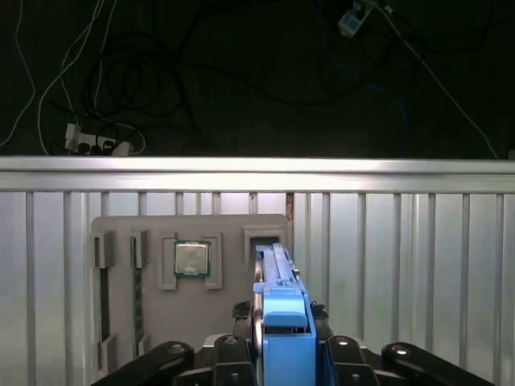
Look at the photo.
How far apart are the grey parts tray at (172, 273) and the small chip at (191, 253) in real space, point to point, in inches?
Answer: 1.2 in
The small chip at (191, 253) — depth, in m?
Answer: 0.321 m
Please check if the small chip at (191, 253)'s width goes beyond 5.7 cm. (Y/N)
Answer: N
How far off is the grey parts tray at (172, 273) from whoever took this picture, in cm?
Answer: 32.4 cm
